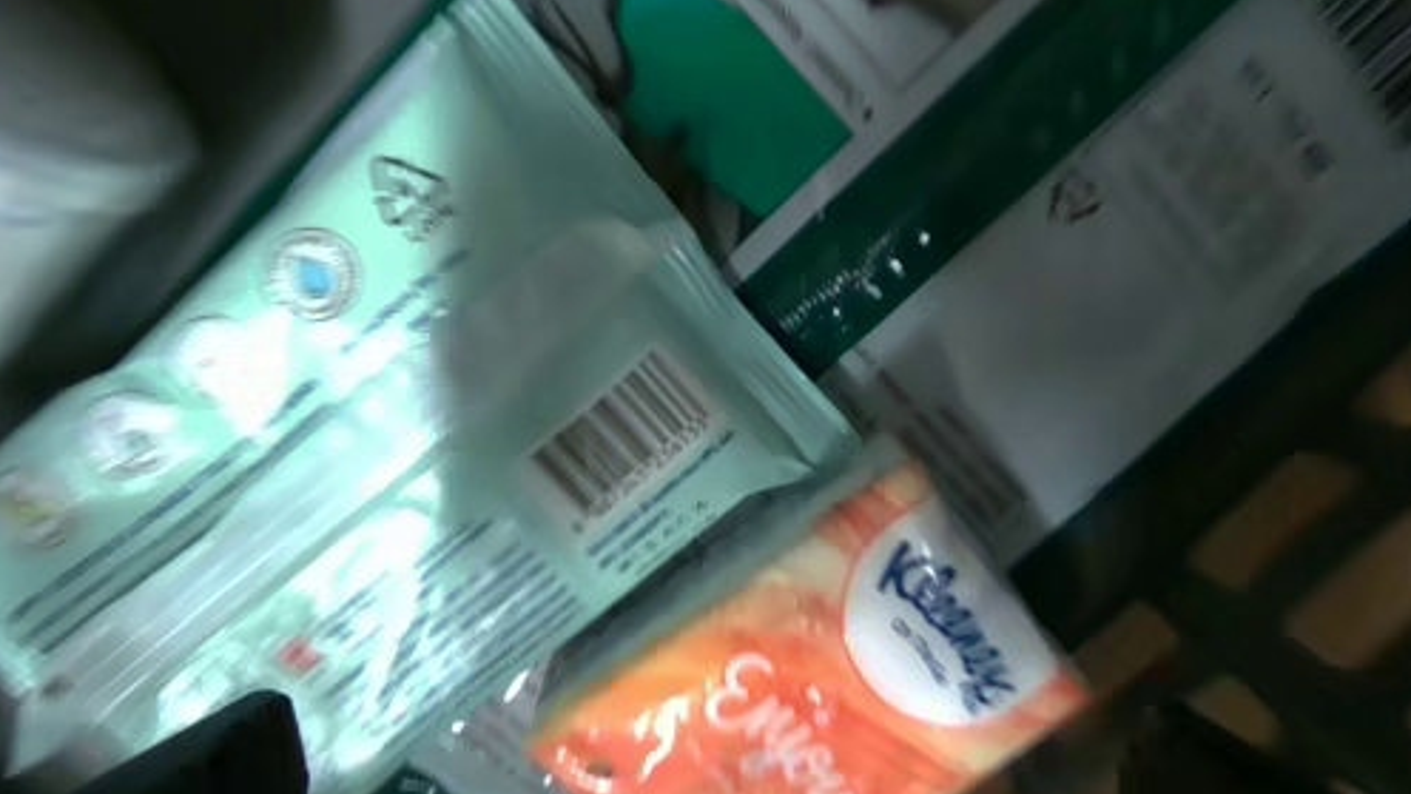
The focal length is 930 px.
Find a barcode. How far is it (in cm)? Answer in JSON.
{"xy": [641, 422], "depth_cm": 13.5}
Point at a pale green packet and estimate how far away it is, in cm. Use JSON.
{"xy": [465, 360], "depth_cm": 13.2}
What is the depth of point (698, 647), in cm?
13.6
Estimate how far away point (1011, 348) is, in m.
0.152
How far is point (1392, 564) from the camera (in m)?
0.129
